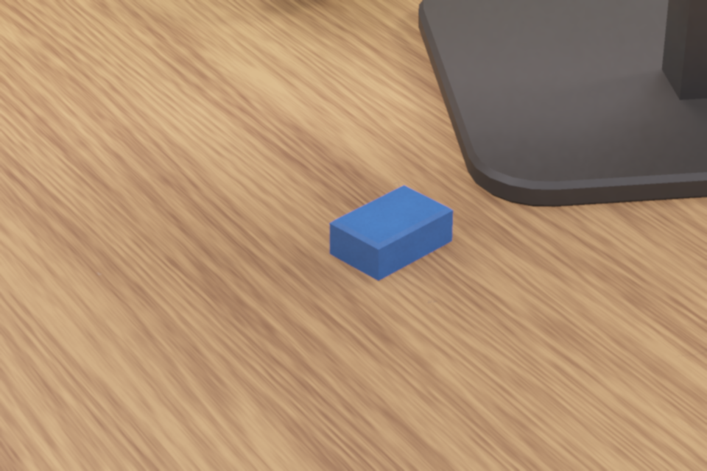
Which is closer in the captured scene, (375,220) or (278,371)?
(278,371)

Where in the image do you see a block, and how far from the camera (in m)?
(390, 232), 0.568 m

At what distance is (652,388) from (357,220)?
0.112 metres

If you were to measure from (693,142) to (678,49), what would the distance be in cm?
4.2

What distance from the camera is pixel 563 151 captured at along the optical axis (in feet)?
2.035

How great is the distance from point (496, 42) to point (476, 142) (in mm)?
81

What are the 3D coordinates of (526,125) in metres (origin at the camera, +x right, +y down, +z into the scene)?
(0.061, -0.039, 0.636)

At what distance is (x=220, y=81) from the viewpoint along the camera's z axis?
2.259ft

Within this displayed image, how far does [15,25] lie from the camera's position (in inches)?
28.81

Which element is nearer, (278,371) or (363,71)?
(278,371)

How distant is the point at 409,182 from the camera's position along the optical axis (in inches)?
24.51

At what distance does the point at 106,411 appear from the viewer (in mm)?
512

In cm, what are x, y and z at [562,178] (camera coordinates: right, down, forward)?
(7.0, -1.9, 60.4)

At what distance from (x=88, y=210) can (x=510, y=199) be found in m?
0.143

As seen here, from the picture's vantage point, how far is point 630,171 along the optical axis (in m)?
0.608

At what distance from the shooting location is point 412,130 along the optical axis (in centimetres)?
65.4

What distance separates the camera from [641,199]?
0.608 meters

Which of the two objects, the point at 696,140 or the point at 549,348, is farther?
the point at 696,140
